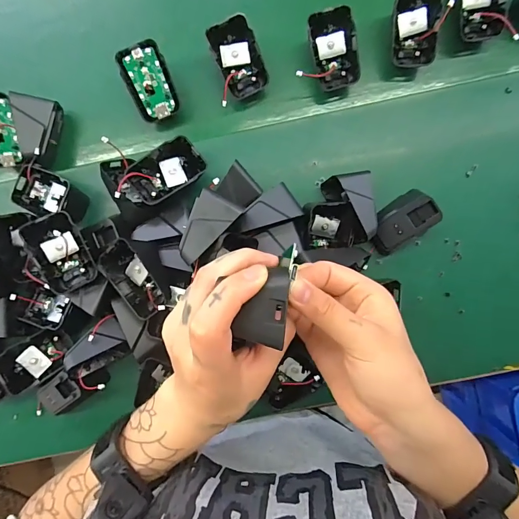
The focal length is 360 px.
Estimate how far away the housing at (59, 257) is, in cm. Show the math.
Endpoints: (36, 218), (75, 290)
True size ≈ 7.6 cm
Apparent size = √((75 − 36)² + (290 − 218)²) = 82 px
Depth = focal length × true size ÷ apparent size = 360 × 7.6 ÷ 82 = 33.4 cm
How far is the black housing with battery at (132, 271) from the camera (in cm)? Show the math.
Endpoints: (107, 248), (157, 310)
True size ≈ 7.4 cm
Apparent size = √((157 − 107)² + (310 − 248)²) = 80 px
Depth = focal length × true size ÷ apparent size = 360 × 7.4 ÷ 80 = 33.3 cm
